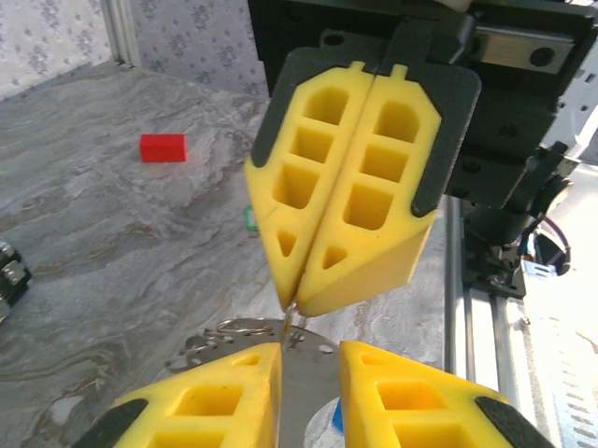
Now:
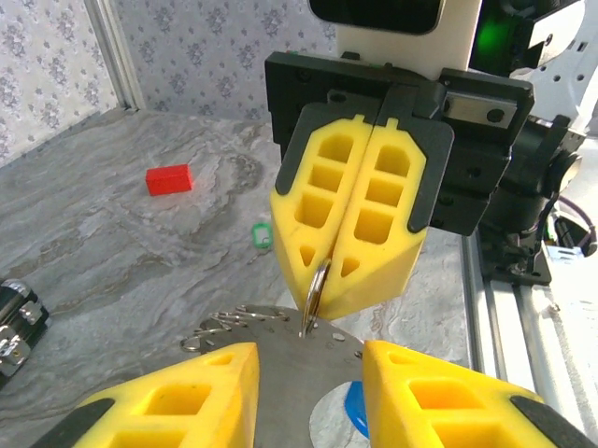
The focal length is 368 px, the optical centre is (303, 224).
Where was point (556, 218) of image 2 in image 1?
[536, 235]
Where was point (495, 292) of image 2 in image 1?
[473, 300]
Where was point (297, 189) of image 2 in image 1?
moved
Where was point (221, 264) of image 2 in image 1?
[212, 242]
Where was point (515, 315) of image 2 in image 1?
[489, 324]
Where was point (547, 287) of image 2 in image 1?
[520, 301]
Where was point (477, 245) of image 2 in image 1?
[462, 252]
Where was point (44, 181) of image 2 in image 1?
[28, 131]
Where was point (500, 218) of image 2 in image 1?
[486, 230]
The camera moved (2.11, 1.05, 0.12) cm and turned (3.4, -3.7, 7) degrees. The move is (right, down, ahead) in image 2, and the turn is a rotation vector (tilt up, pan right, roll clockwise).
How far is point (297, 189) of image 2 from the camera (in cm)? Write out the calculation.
In image 1: it moved, so can't triangulate
Estimated depth ≈ 11.8 cm
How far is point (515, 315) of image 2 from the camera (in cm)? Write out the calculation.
In image 1: (489, 324)
Lens distortion: small
With the camera's turn undone = (489, 324) rotated by (-3.4, 3.7, -7) degrees = (536, 326)
Parallax in x = 536 - 515 = 21 px
Pixels from centre = 536 - 303 = 233 px
Depth = (focal length × move right - pixels from centre × move ahead) / parallax = (368 × 2.11 - 233 × 0.12) / 21 = (776.48 - 27.96) / 21 = 748.52 / 21 = 35.6 cm
